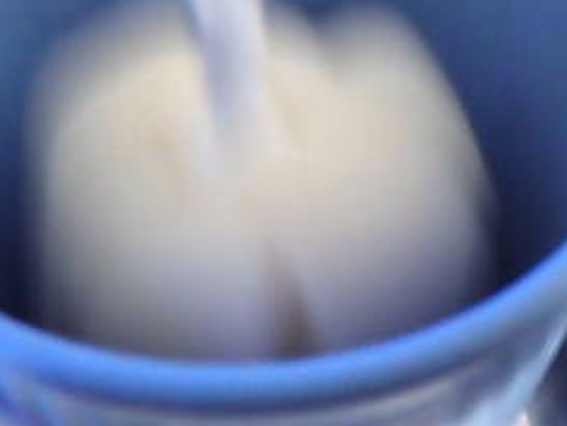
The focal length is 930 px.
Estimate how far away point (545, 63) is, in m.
0.10
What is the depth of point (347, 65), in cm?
12.3
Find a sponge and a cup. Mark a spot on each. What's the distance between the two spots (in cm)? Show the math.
Sponge: at (262, 206), depth ~ 10.9 cm
Cup: at (241, 393), depth ~ 6.0 cm
Gap in the image plane ~ 0.5 cm
Depth gap = 10.9 - 6.0 = 4.9 cm
Total distance = sqrt(gap in the image plane**2 + depth gap**2) = sqrt(0.5**2 + 4.9**2) = 4.9 cm
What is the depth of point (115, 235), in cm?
10.8
